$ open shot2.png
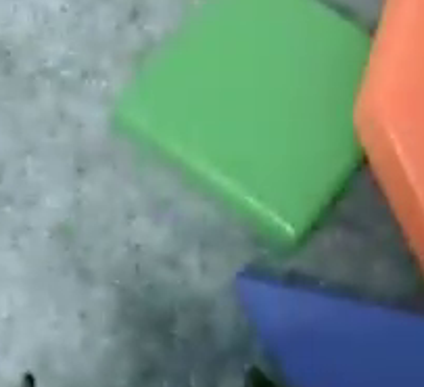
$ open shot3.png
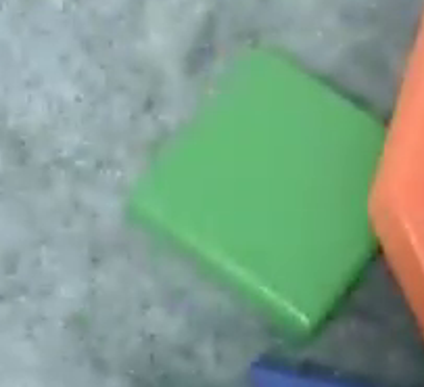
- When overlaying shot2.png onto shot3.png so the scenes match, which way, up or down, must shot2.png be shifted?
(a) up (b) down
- (b)
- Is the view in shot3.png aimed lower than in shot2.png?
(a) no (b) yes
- (a)
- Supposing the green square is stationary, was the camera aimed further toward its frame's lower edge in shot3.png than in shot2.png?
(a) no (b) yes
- (a)
